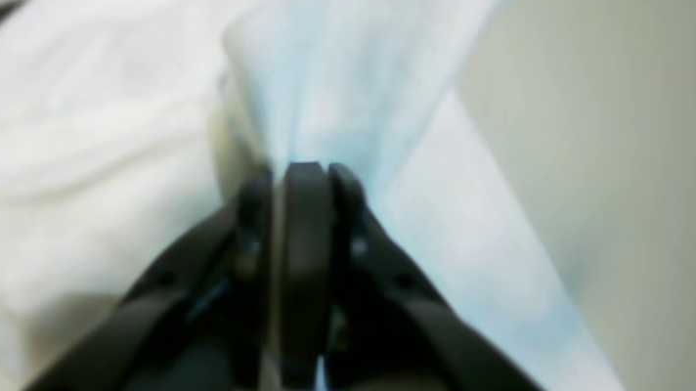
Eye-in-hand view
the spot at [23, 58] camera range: 143 millimeters
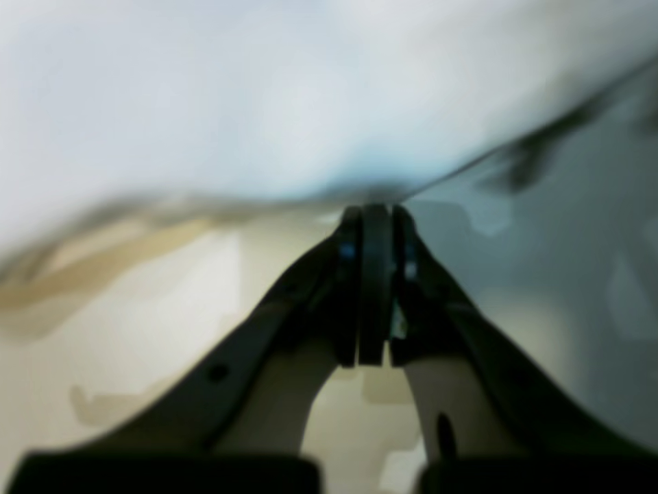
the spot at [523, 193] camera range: 128 millimeters
